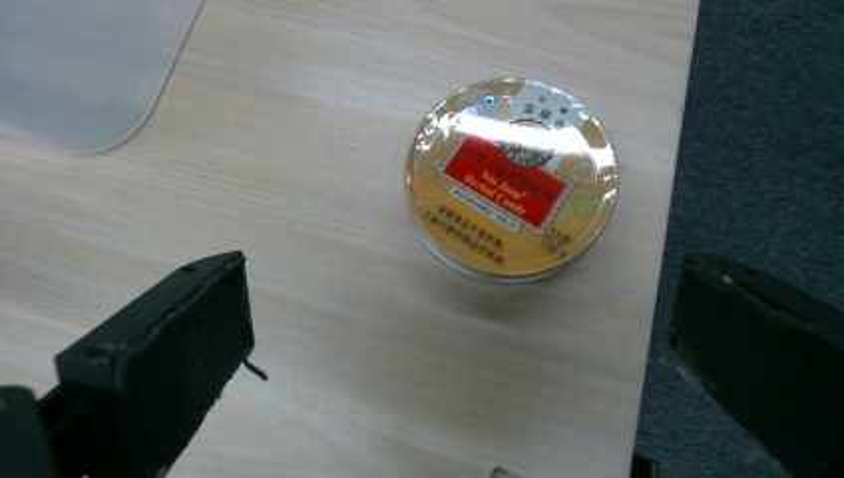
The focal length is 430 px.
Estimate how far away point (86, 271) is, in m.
0.171
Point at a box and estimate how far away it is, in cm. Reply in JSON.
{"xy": [90, 68], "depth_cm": 19.4}
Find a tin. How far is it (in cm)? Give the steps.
Location: (510, 178)
Opposite edges: (405, 180), (618, 180)
Size in pixels = 618 − 405 = 213 px
True size ≈ 6.9 cm
Depth = focal length × true size ÷ size in pixels = 430 × 6.9 ÷ 213 = 13.9 cm
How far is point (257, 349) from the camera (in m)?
0.158
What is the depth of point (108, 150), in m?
0.183
